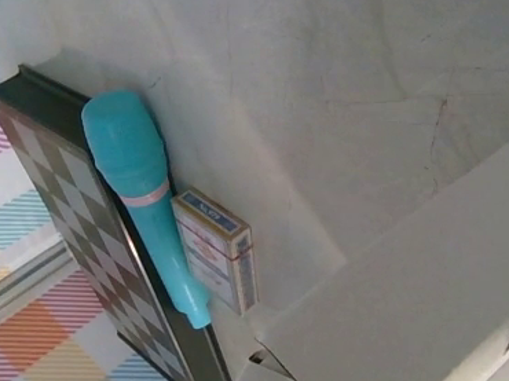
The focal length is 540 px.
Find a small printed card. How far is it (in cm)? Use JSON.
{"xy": [218, 248], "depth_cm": 36.3}
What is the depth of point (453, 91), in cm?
18.7
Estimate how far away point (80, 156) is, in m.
0.376
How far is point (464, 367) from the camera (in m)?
0.101
